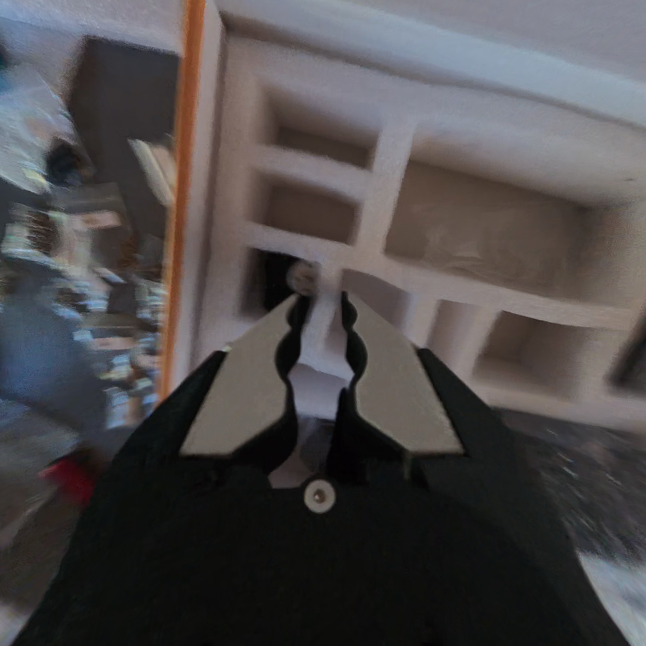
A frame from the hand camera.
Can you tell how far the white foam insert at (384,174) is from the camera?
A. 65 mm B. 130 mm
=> B. 130 mm
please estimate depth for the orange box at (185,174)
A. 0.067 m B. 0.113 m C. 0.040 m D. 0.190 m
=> B. 0.113 m
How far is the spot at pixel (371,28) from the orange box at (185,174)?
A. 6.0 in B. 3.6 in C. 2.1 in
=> B. 3.6 in
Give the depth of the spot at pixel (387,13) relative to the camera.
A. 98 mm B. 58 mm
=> A. 98 mm
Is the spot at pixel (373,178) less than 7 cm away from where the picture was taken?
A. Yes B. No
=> B. No
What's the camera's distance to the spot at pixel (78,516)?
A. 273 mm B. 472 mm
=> A. 273 mm
